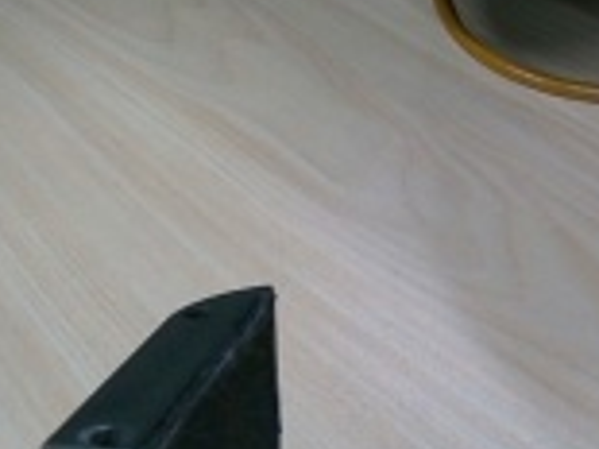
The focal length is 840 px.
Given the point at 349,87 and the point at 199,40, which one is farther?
the point at 199,40

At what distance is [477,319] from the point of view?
0.209 meters

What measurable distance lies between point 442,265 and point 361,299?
24 millimetres

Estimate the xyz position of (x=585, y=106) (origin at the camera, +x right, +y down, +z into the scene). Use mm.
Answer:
(88, -37, 252)

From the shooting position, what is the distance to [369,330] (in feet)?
0.712

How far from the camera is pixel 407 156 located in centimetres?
25.8

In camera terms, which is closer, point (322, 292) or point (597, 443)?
point (597, 443)

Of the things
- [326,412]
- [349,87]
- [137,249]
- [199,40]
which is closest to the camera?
[326,412]

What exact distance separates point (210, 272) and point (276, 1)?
0.133 metres

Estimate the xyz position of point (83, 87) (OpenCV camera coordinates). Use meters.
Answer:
(-0.075, -0.049, 0.328)

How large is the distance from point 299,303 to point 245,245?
0.029 meters

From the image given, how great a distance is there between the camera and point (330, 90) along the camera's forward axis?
0.289 metres

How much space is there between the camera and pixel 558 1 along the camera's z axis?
0.290m

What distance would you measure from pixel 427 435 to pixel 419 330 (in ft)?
0.100

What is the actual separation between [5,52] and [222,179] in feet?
0.434

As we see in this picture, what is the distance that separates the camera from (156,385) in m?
0.080

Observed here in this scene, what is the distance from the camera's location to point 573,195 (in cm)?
22.8

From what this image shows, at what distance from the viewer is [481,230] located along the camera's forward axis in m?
0.229

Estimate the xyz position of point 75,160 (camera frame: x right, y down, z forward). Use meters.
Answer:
(-0.071, -0.020, 0.299)

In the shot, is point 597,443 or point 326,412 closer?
point 597,443

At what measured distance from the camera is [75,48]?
34.7cm

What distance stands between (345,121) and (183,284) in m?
0.075

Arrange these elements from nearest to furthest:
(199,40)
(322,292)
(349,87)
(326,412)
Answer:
(326,412), (322,292), (349,87), (199,40)
